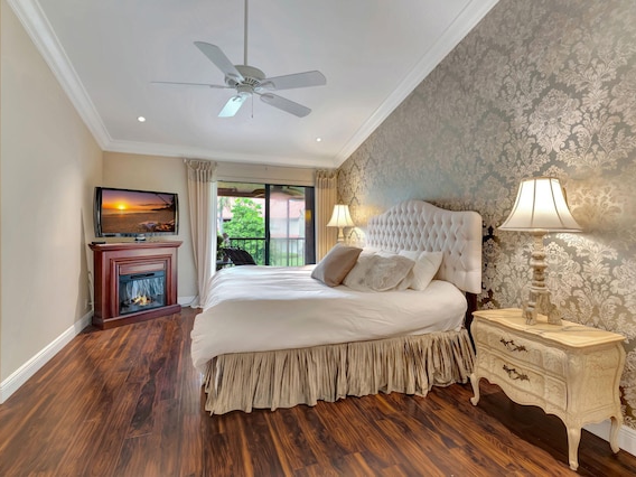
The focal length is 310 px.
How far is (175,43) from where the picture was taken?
9.18 feet

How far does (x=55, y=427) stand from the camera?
190cm

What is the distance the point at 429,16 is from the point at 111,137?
428 centimetres

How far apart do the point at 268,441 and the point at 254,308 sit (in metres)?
0.76

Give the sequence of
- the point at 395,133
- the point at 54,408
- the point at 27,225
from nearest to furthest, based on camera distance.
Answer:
1. the point at 54,408
2. the point at 27,225
3. the point at 395,133

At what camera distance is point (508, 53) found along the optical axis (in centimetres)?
241

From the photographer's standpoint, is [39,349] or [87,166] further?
[87,166]

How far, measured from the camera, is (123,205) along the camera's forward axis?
4.24 meters

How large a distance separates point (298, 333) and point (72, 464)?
1308mm

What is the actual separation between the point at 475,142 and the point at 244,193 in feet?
12.8

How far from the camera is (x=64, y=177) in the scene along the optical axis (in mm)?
3268

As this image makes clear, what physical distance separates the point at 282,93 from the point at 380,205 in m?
1.88

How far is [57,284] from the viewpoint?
122 inches

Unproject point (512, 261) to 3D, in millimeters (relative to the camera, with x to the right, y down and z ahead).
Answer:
(1533, 179, 2420)

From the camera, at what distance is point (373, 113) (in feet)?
13.6

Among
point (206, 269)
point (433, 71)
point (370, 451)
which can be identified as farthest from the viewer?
point (206, 269)

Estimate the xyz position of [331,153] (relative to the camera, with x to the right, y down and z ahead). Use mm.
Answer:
(250, -1461, 5370)

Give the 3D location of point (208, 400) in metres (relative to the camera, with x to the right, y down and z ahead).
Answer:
(-0.70, 1.04, 2.03)

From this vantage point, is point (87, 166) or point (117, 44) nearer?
point (117, 44)

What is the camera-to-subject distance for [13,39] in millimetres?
2292

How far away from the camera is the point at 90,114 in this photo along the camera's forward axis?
3758mm

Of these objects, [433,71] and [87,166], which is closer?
[433,71]

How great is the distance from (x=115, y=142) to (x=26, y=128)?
7.39ft
